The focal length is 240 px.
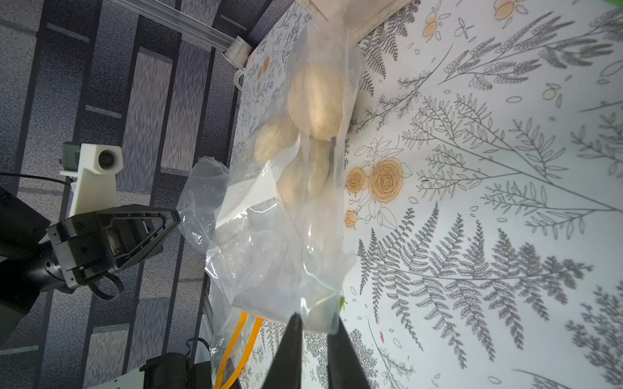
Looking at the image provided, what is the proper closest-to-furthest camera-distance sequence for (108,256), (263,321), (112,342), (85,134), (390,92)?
(390,92) → (108,256) → (263,321) → (85,134) → (112,342)

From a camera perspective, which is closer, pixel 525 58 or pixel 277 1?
pixel 525 58

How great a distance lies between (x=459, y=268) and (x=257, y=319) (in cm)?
34.6

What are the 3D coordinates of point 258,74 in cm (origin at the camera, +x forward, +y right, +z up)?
(61.8, -13.8, 29.3)

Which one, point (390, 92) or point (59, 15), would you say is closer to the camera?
point (390, 92)

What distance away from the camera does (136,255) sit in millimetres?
271

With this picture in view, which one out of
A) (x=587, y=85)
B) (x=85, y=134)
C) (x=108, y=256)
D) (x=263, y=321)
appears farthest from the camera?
(x=85, y=134)

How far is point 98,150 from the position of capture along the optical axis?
259mm

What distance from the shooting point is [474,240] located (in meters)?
0.162

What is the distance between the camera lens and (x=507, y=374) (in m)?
0.140

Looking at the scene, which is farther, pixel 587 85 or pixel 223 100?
pixel 223 100

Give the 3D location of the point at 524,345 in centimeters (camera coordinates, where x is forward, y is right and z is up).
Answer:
(13.5, 11.9, -7.8)

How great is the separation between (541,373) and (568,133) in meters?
0.121

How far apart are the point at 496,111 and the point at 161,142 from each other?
76.4 centimetres

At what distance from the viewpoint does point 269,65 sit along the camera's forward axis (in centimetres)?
55.4

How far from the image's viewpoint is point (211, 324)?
0.680 metres

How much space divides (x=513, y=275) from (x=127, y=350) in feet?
3.014

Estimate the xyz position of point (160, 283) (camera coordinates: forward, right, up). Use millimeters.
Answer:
(716, -449, -247)

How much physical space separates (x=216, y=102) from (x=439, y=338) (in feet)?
2.586

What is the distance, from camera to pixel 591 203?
0.396ft

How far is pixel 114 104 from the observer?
0.619 m

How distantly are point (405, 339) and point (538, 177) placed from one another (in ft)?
0.462

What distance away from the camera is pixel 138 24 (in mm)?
631
